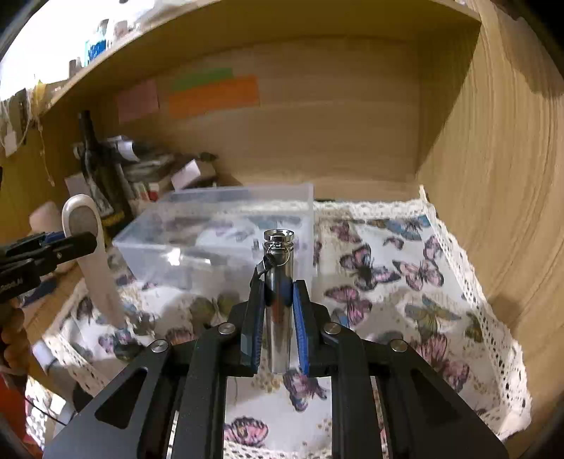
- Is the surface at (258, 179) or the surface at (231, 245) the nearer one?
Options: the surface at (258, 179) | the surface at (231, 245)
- the surface at (231, 245)
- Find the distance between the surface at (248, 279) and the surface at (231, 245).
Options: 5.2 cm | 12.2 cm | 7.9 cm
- 12.2 cm
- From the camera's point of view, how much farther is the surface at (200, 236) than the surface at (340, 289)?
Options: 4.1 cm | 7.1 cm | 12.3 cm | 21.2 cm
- 12.3 cm
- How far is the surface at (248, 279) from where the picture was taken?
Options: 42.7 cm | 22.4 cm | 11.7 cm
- 22.4 cm
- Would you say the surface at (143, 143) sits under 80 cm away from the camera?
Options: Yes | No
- Yes
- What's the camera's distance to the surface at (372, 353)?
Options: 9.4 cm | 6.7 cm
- 6.7 cm
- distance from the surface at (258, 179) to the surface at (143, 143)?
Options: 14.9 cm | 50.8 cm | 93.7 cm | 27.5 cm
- 27.5 cm
